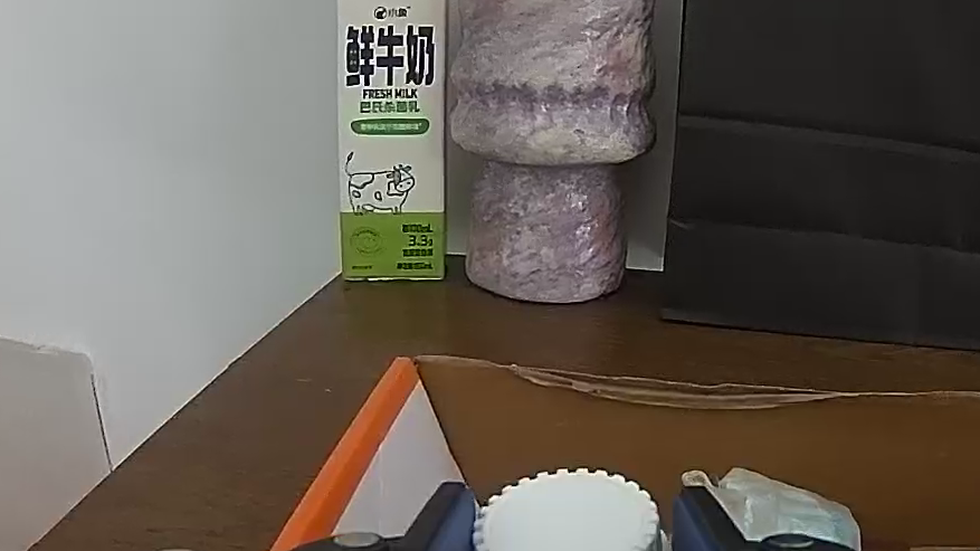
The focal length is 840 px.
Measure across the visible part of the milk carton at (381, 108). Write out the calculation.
Actual size ≈ 7.2 cm
Endpoints: (339, 108), (444, 109)
Apparent size = √((444 - 339)² + (109 - 108)²) = 105 px
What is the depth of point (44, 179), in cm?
72.0
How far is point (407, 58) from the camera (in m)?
0.53
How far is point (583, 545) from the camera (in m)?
0.13
